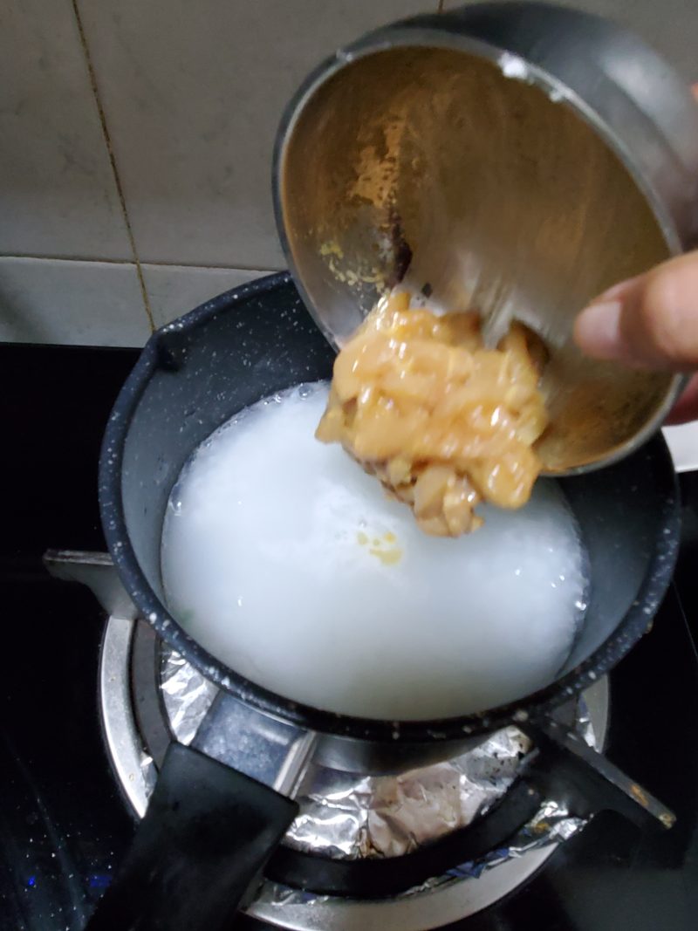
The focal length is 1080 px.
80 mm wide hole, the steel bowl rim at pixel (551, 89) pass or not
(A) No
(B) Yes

A

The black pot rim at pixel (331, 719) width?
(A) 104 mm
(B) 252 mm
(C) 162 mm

C

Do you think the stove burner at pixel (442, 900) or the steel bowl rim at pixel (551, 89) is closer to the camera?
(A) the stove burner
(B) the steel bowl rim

B

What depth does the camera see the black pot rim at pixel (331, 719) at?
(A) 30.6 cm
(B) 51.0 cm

A

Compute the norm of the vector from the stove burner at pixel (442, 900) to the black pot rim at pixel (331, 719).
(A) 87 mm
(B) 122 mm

B

